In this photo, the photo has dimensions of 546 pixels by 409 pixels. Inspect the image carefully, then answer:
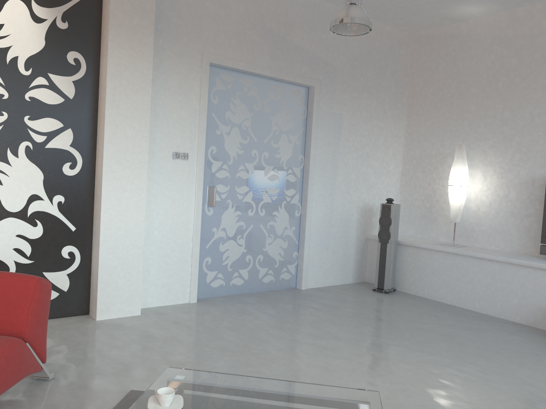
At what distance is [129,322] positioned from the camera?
4.12 metres

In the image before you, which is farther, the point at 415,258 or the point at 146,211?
the point at 415,258

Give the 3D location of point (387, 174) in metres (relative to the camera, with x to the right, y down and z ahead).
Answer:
(1.60, -0.41, 6.62)

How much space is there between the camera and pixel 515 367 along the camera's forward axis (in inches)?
142

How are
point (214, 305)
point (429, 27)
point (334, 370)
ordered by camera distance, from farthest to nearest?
1. point (429, 27)
2. point (214, 305)
3. point (334, 370)

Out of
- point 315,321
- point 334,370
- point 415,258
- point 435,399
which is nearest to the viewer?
point 435,399

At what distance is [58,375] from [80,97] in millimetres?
2308

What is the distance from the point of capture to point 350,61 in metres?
6.01

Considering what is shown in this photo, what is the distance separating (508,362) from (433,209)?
294cm

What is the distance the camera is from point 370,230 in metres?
6.50

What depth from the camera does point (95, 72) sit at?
4.14 m

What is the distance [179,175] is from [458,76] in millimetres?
3866

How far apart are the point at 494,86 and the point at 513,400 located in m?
3.99

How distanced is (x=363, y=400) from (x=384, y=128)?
4.84 metres

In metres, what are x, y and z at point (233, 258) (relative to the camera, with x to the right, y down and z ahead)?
(-0.44, 0.60, 5.28)

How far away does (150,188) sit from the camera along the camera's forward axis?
453cm

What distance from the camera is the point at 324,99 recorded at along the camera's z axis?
228 inches

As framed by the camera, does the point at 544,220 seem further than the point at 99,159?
Yes

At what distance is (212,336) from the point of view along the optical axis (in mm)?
3879

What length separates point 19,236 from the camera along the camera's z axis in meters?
3.88

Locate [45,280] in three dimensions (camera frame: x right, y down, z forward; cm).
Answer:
(-133, 45, 277)

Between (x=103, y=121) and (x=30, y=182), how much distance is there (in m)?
0.78

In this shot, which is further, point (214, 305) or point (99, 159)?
point (214, 305)
